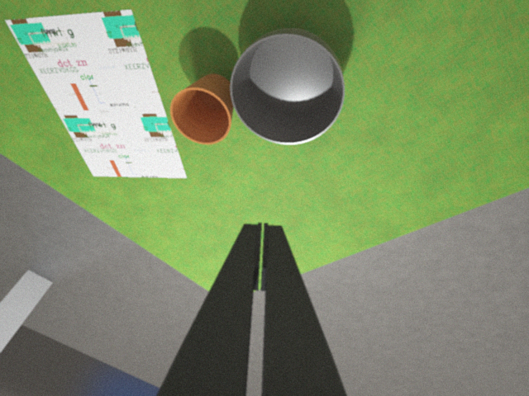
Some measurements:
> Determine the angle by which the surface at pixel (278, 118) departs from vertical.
22°
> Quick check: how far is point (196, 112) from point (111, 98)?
6.5 inches
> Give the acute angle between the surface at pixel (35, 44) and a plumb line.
90°
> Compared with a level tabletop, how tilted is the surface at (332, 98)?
73°
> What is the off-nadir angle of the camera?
43°
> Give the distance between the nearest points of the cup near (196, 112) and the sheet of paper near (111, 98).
2.6 inches
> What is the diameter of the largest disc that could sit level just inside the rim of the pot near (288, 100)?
5.7 inches
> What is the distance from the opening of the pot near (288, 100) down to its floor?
2.5 inches
